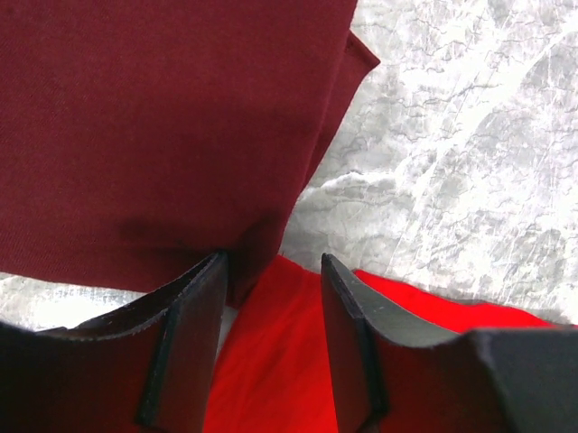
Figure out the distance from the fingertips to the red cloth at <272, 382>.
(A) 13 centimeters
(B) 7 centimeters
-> B
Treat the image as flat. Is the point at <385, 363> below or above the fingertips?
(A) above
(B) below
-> B
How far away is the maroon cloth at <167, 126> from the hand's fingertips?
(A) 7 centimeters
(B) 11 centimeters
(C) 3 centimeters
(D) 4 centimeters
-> A
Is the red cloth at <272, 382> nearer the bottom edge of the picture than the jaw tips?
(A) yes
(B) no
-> A
